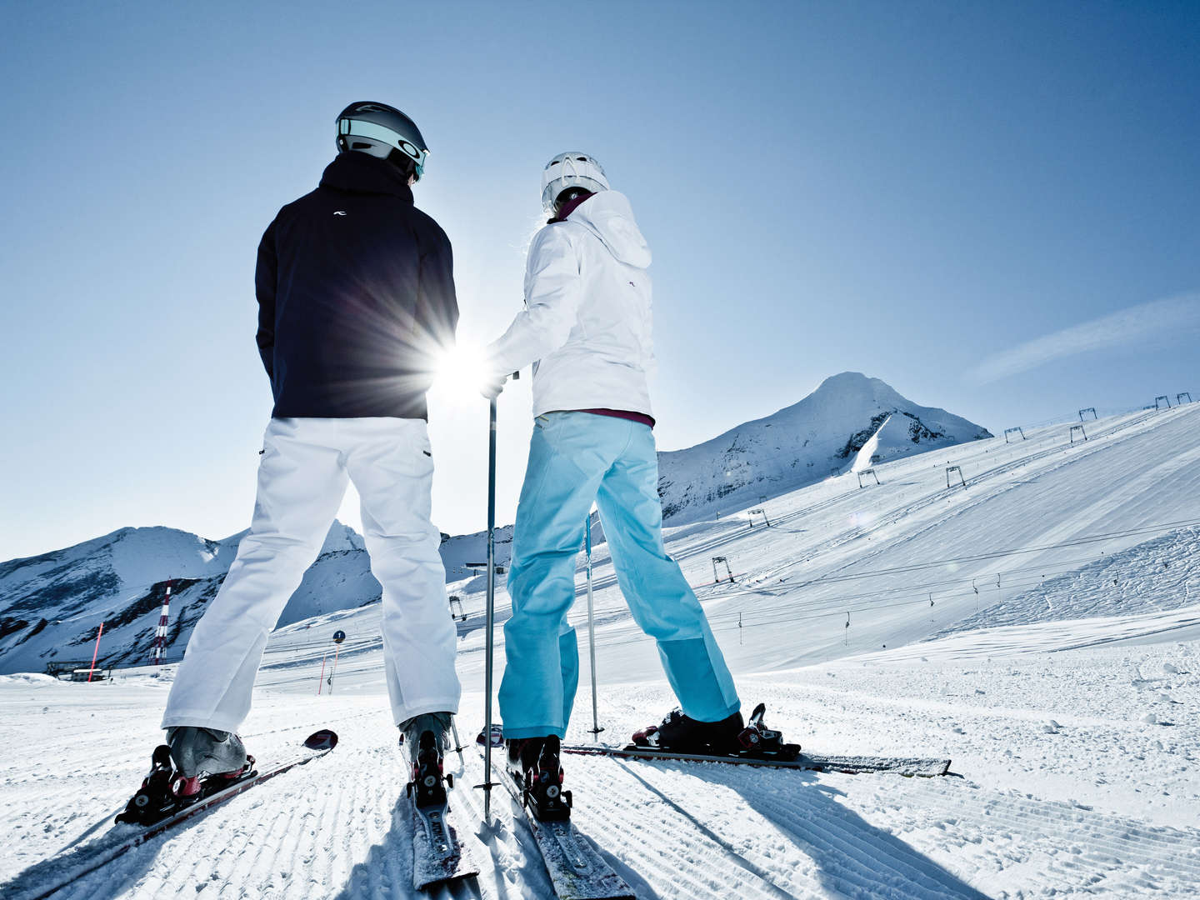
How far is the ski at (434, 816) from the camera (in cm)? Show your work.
Edges: (422, 732), (460, 878)
Physical span ≈ 32.9 cm
Apparent span = √((460 − 422)² + (878 − 732)²) = 151 px
Focal length ≈ 590 px
Depth = focal length × physical span ÷ apparent span = 590 × 32.9 ÷ 151 = 128.5 cm
